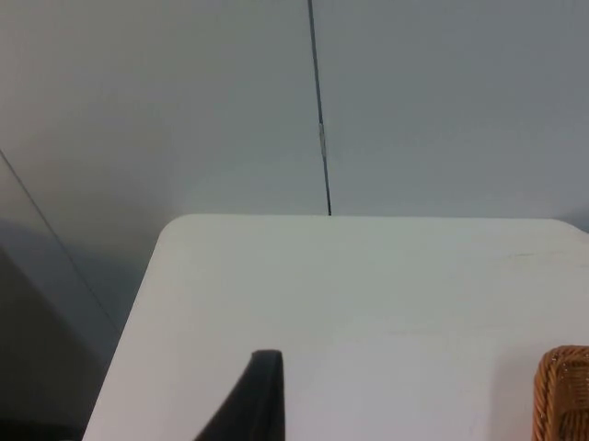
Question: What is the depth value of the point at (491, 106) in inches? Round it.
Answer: 22

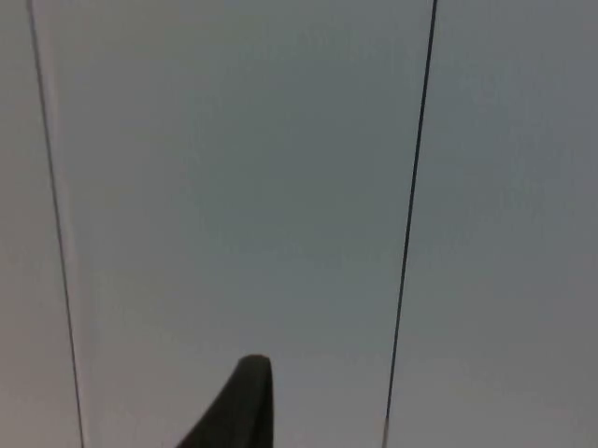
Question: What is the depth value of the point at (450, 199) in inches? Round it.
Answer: 24

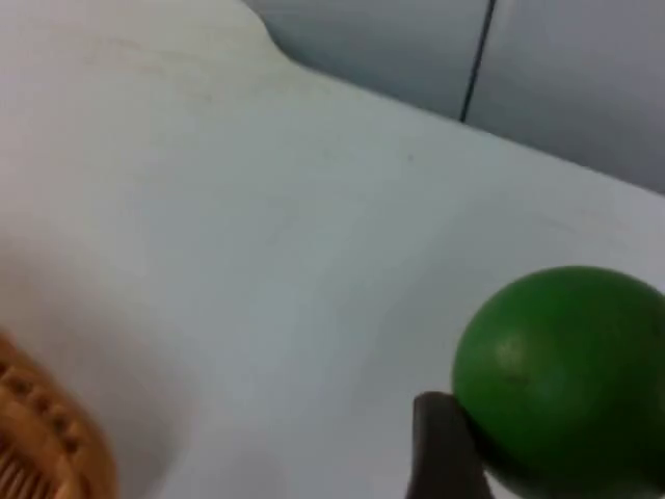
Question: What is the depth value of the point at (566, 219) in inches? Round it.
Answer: 11

